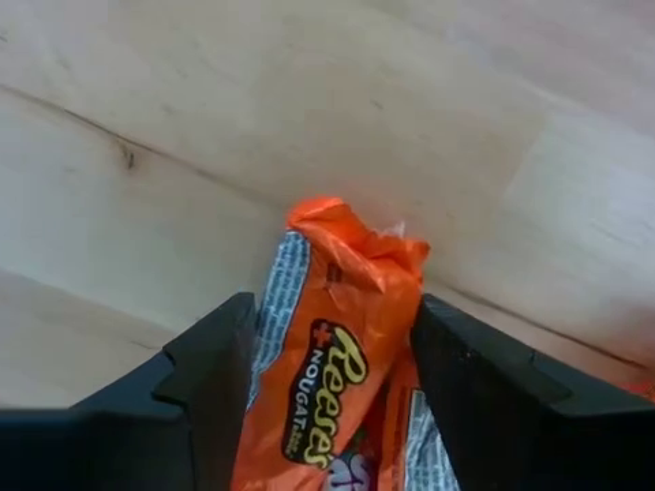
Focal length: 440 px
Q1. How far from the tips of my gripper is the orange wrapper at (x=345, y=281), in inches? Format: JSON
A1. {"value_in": 0.7}

